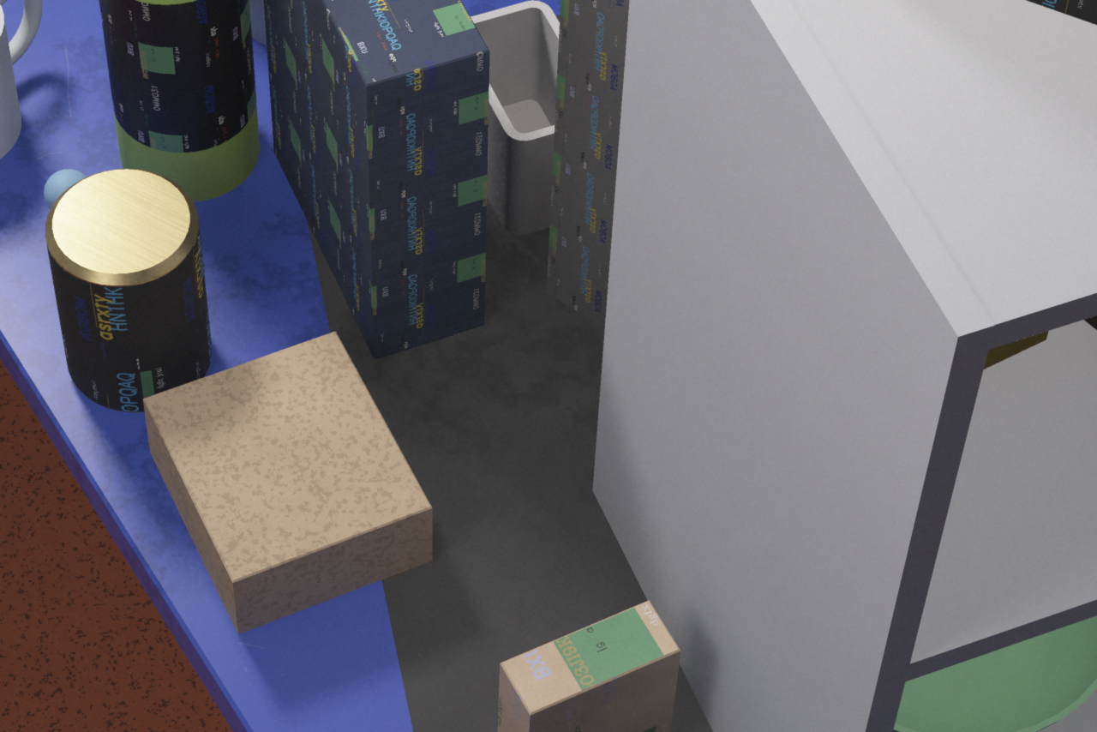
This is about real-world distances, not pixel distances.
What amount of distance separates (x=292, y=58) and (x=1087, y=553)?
0.510 metres

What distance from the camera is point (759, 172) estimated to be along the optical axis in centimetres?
106.9

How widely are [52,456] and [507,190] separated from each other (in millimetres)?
907

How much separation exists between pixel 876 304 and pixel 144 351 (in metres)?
0.516

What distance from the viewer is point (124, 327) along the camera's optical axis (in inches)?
54.74

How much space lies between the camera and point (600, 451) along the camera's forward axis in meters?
1.394

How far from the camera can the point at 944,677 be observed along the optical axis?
4.427ft

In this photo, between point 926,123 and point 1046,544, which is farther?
point 1046,544

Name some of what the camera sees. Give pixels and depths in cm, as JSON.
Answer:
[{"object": "can", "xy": [128, 286], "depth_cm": 136.6}]

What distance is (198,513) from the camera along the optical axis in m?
1.359

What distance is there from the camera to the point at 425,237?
1413mm

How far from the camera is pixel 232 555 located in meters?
1.344

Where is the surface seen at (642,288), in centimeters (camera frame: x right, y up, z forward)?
(4.1, 3.4, 125.1)

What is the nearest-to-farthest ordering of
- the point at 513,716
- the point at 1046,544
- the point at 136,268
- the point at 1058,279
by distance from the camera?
the point at 1058,279 → the point at 1046,544 → the point at 513,716 → the point at 136,268

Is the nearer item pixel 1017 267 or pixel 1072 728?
pixel 1017 267

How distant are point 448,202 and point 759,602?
0.948 feet

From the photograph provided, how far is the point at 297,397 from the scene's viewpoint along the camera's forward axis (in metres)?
1.401

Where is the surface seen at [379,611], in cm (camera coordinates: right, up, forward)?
(-8.2, -11.9, 138.3)
